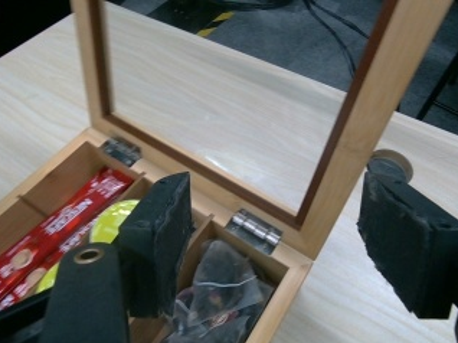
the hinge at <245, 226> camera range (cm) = 22.9
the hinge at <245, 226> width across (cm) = 1.9
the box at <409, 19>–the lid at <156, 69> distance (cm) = 17.8
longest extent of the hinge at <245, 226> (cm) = 3.8
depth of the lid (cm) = 23.9
